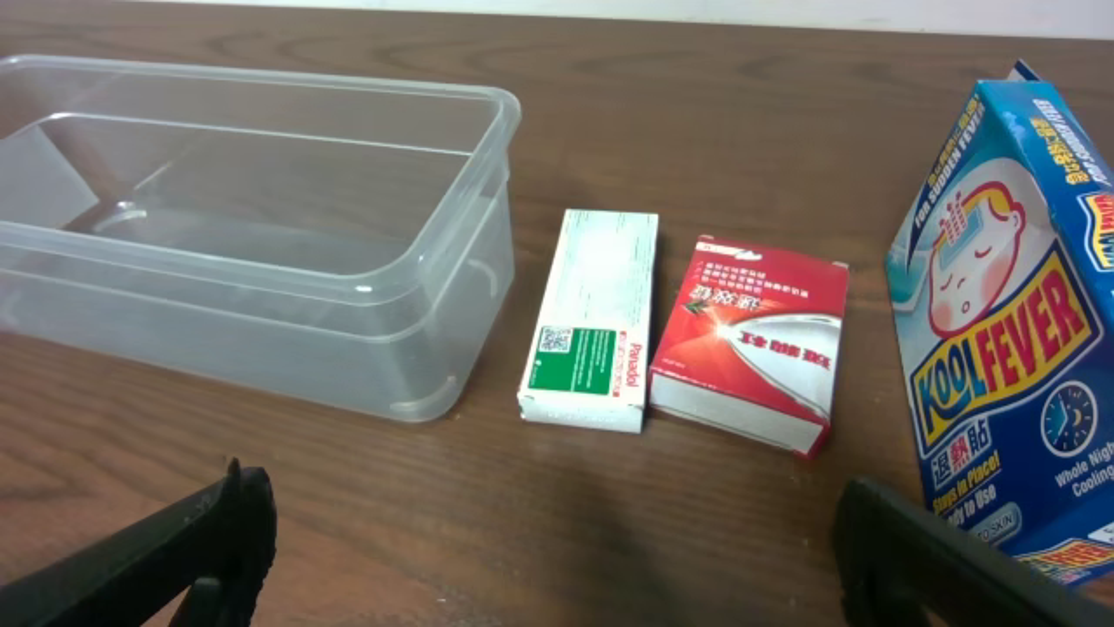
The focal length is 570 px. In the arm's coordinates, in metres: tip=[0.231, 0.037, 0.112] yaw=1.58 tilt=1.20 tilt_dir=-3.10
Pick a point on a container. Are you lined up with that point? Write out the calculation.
Container: pixel (256, 216)
Spot straight below the gripper: below the image
Gap right in the image ~ -0.204 m
Gap up in the image ~ 0.254 m
Image right, in the arm's axes = (cos(yaw), sin(yaw)) = (cos(1.58), sin(1.58)) = (-0.009, 1.000)
Image up, in the arm's axes = (-sin(yaw), cos(yaw)) = (-1.000, -0.009)
Move = gap right * image right + gap up * image up = -0.204 * (-0.009, 1.000) + 0.254 * (-1.000, -0.009) = (-0.252, -0.206) m
Goal = tip + move = (0.231, 0.037) + (-0.252, -0.206) = (-0.021, -0.169) m
Distance to move = sqrt((-0.252)**2 + (-0.206)**2) = 0.325 m
Lined up (within 0.02 m)? 0.325 >= 0.02, so no
